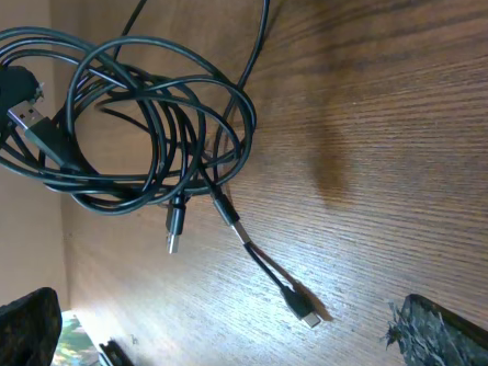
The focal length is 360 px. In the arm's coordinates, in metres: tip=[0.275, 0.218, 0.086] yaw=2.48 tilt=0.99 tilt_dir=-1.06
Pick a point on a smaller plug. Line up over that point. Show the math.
Smaller plug: at (297, 301)
Spot straight below the gripper: (420, 249)
Gap right in the picture ≈ -0.069 m
Gap up in the picture ≈ -0.048 m
Picture right, in the arm's axes = (cos(yaw), sin(yaw)) = (cos(2.48), sin(2.48)) = (-0.789, 0.614)
Picture up, in the arm's axes = (-sin(yaw), cos(yaw)) = (-0.614, -0.789)
Move = gap right × picture right + gap up × picture up = -0.069 × (-0.789, 0.614) + (-0.048) × (-0.614, -0.789) = (0.084, -0.004) m
New position = tip + move = (0.275, 0.218) + (0.084, -0.004) = (0.359, 0.214) m
Distance to move = √(0.084² + (-0.004)²) = 0.084 m
Lined up before the move (within 0.02 m)? 0.084 ≥ 0.02, so no
